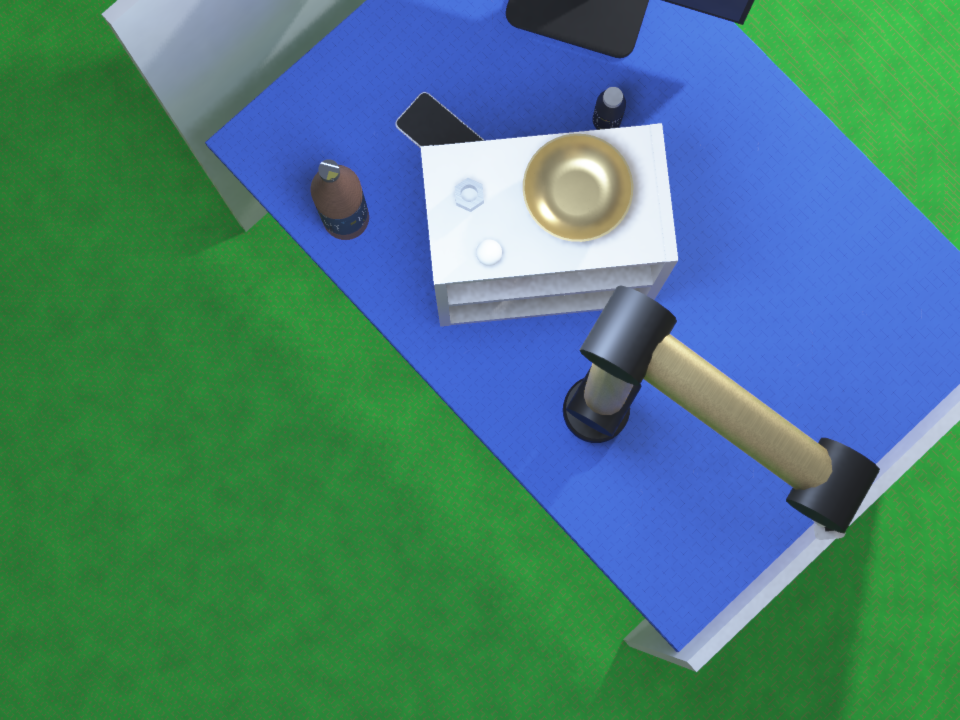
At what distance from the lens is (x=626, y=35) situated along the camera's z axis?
2.658 metres

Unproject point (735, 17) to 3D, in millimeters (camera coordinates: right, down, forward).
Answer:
(401, -538, 2553)

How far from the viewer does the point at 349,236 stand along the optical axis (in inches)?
102.24

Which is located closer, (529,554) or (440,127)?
(440,127)

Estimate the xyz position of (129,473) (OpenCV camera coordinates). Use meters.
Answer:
(-0.747, 0.242, 3.464)

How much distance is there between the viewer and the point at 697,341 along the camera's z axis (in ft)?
8.522

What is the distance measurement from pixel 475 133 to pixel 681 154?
1.103ft

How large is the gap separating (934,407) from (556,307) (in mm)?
621

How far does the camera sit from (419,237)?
2.621 metres

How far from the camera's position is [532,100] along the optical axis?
2.653 m

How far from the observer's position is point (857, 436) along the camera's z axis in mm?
2576

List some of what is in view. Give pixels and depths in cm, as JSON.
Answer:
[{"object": "ball", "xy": [488, 252], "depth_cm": 221.0}, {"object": "bottle", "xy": [609, 109], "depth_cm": 254.1}]

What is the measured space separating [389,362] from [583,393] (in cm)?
116.8

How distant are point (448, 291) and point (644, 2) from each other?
63.0cm

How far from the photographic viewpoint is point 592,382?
2.165 metres

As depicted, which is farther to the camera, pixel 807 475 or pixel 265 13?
pixel 265 13

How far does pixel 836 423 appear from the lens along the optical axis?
257.9cm

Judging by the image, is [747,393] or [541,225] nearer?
[747,393]
